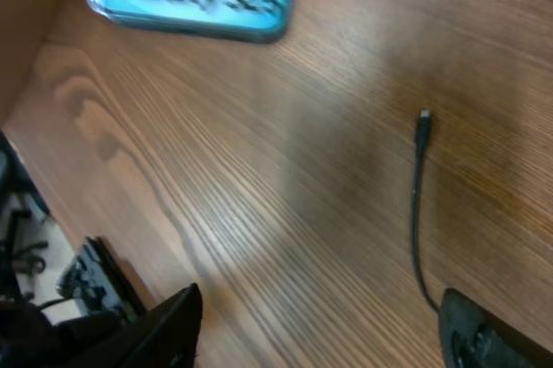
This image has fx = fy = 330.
Looking at the wrist feed, should the fingers be moved up or down to point at the phone?
=> up
How far must the jaws travel forward to reach the level of the phone, in centimeters? Round it.
=> 5 cm
Right or left: which way to slide the gripper toward the phone?
=> left
